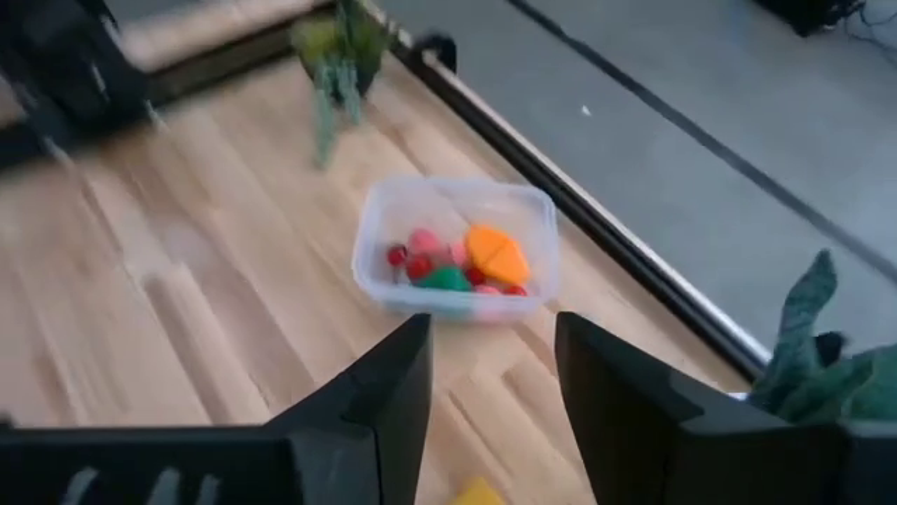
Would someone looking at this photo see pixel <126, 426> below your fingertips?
Yes.
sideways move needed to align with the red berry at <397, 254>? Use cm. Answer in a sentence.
The left-right offset of the red berry at <397, 254> with respect to the end effector is 7.3 centimetres left.
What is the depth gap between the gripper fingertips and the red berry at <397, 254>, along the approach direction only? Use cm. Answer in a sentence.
The remaining forward travel before the fingers are even with the red berry at <397, 254> is 34.2 centimetres.
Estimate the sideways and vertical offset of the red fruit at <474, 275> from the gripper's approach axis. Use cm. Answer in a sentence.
To center the red fruit at <474, 275> on the tool axis, the gripper moves 0.6 centimetres right and 12.3 centimetres down.
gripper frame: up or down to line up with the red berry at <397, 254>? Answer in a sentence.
In the gripper's own frame, the vertical direction toward the red berry at <397, 254> is down.
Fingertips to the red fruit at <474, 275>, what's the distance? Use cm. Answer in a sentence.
Measured from the fingertips, the red fruit at <474, 275> is 34.4 centimetres away.
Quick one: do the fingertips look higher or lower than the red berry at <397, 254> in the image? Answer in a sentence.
The fingertips are lower in the image.
